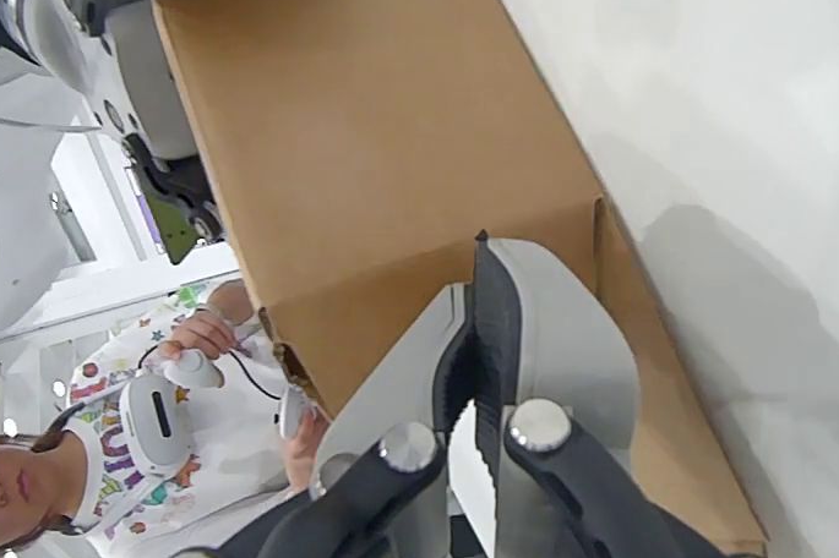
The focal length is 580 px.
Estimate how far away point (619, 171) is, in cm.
13.4
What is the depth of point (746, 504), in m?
0.13
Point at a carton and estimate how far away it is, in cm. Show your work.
Position in the image: (374, 116)
Endpoints: (280, 356), (612, 205)
Size in the image = sqrt((612 - 280)^2 + (356 - 205)^2) = 365 px
Actual size ≈ 8.3 cm
Distance from the camera = focal length * actual size / size in the image = 580 * 8.3 / 365 = 13.2 cm
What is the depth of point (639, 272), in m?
0.14
